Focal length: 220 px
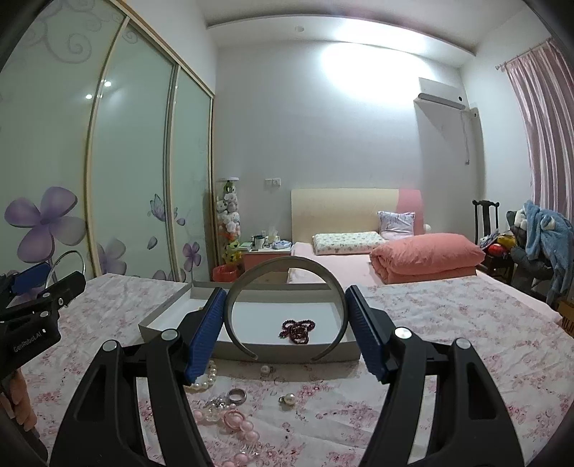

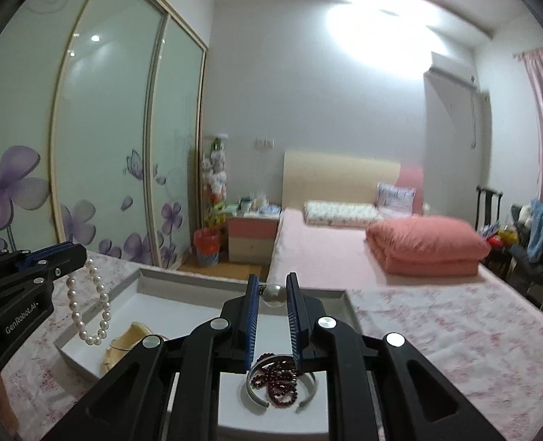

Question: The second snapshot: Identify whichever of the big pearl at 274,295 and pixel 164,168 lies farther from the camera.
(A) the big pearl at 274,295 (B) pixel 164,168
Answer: B

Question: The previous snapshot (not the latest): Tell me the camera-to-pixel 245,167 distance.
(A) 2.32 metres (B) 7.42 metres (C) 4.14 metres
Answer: A

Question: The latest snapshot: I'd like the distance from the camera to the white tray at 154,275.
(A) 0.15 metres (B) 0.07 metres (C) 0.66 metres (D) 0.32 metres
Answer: D

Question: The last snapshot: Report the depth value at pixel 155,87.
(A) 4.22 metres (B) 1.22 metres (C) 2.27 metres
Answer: B

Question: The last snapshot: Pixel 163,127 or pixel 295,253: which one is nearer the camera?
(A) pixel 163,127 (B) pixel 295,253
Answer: B

